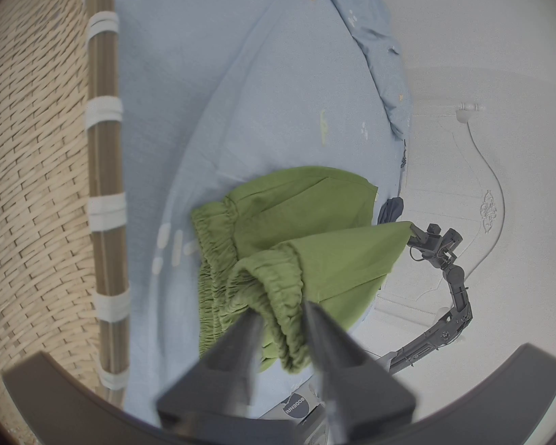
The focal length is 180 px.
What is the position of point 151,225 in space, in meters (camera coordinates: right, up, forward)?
(-0.081, -0.003, 0.098)

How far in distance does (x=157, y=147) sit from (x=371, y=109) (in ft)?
1.686

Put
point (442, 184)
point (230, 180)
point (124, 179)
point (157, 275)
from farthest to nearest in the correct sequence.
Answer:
1. point (442, 184)
2. point (230, 180)
3. point (157, 275)
4. point (124, 179)

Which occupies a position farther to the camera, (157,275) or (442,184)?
(442,184)

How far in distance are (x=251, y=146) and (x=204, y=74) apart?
71mm

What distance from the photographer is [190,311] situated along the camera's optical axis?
129mm

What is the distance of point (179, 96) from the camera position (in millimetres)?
92

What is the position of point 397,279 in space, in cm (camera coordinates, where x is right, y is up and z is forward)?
(67.3, -33.4, 85.2)

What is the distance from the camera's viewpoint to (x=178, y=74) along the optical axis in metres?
0.086

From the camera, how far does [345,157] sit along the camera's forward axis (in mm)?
294

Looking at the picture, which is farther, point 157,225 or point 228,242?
point 228,242

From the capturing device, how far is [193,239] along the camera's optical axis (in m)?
0.123

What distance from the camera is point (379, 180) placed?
1.680 ft

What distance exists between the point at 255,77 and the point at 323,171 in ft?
0.462

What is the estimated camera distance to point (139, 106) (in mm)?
76

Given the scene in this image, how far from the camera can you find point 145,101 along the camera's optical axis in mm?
77

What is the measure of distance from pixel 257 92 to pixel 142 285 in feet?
0.595

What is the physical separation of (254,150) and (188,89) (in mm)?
73

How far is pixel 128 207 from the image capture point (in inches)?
3.39

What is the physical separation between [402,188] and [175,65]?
3.856 feet

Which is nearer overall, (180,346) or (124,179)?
(124,179)

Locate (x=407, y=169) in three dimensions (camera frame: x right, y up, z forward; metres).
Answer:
(0.801, 0.323, 0.901)

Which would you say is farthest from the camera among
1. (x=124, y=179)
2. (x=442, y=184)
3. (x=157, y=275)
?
(x=442, y=184)
